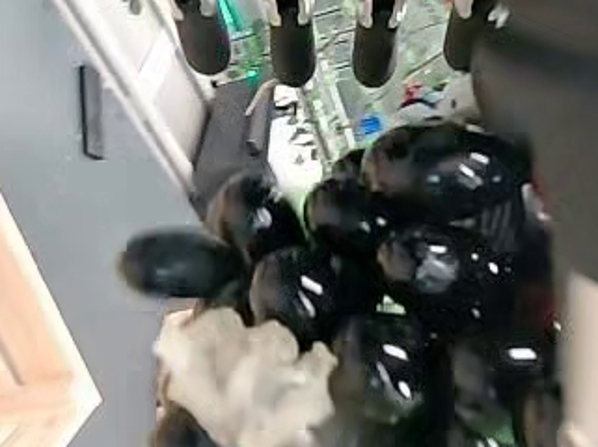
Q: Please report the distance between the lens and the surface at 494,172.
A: 4.4 in
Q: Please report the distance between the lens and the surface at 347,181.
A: 5.0 in
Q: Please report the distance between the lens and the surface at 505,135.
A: 4.6 in
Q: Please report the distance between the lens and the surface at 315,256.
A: 4.8 in
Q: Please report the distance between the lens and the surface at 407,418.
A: 4.2 in
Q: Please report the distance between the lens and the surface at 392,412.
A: 4.0 in
